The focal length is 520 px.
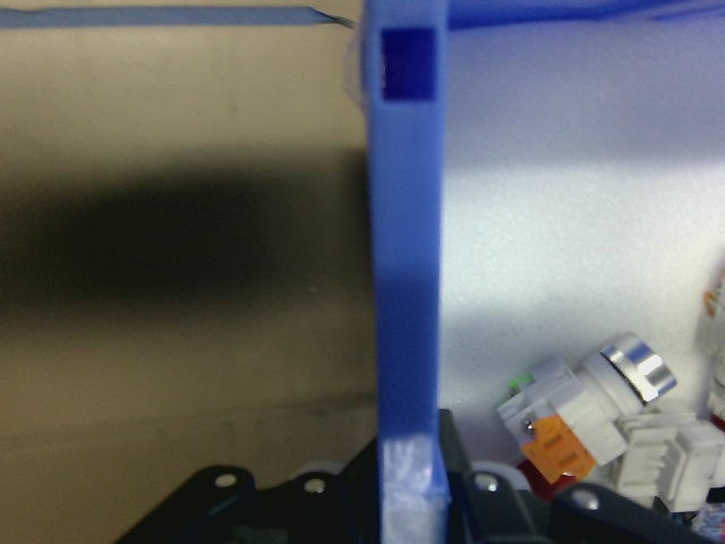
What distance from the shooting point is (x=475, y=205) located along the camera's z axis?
0.208 m

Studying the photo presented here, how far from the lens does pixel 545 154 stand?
0.209 m

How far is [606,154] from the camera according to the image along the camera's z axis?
0.687 feet

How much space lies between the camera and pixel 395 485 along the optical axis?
10.8 cm

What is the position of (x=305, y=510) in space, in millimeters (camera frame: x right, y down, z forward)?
(-12, 47, 104)

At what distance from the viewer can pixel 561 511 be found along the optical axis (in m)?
0.103

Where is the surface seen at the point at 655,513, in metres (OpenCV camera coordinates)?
(0.056, 0.047, 0.102)

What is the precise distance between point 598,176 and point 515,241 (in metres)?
0.043

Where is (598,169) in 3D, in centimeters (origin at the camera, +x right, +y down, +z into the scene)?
(9.2, -4.1, 20.9)

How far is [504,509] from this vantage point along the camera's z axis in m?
0.102

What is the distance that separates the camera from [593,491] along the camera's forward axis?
0.107 m

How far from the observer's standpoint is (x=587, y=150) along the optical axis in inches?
8.22

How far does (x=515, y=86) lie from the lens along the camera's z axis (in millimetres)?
200

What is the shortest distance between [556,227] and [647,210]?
0.123 ft
